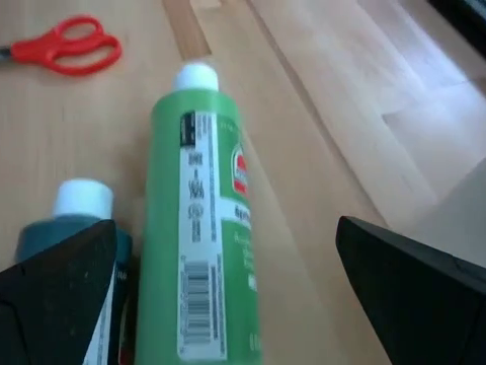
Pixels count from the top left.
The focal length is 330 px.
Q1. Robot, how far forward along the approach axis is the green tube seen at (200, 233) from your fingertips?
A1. 22 mm

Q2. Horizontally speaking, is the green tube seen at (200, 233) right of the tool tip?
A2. No

